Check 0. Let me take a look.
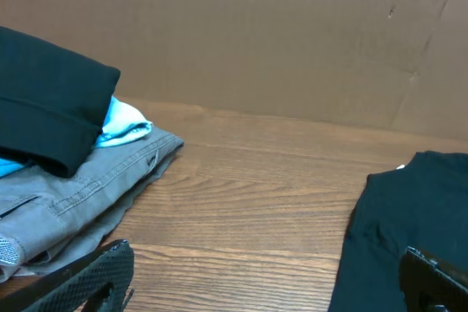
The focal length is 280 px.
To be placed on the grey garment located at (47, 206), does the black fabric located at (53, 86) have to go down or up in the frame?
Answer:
Down.
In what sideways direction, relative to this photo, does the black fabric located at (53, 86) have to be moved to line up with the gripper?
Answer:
Right.
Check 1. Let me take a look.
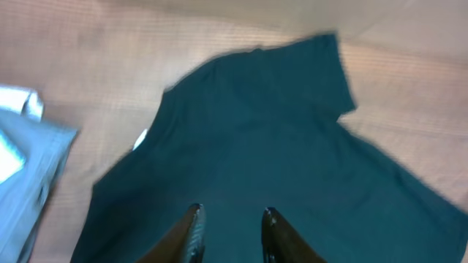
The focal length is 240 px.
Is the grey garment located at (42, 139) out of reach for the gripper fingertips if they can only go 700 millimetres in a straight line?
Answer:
No.
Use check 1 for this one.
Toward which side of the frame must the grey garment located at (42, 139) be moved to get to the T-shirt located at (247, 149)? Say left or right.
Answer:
Right.
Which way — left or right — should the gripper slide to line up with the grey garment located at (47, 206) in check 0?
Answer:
Left.
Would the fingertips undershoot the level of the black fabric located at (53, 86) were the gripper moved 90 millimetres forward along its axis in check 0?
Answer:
Yes.
